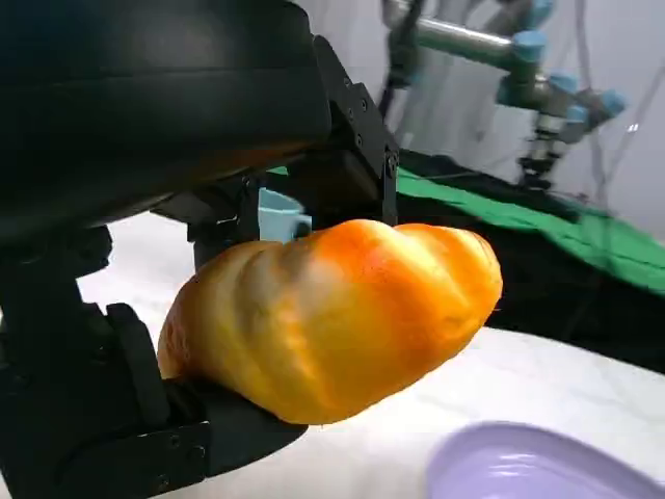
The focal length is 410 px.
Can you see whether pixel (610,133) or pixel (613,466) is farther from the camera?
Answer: Pixel (610,133).
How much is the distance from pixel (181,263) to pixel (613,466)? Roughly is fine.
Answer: Around 16 in.
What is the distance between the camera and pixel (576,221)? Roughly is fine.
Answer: Around 38 in.
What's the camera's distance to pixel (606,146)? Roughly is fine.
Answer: Around 67 in.
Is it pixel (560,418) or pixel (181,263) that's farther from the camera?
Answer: Pixel (181,263).
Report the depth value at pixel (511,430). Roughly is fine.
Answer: Around 10 in.
